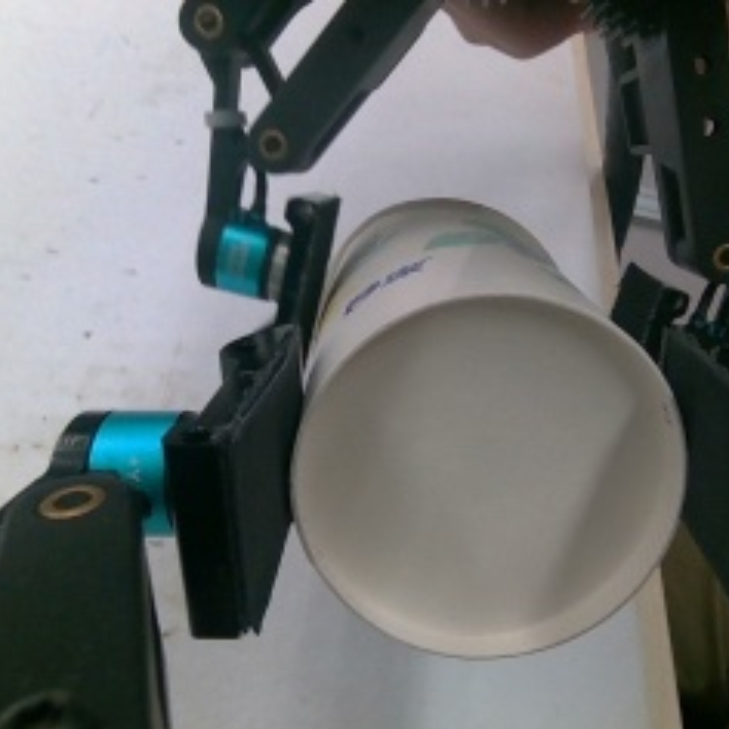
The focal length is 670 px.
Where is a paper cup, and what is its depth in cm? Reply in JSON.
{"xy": [489, 455], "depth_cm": 8.9}
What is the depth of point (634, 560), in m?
0.092
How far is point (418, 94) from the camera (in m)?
0.352
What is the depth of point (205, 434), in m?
0.075
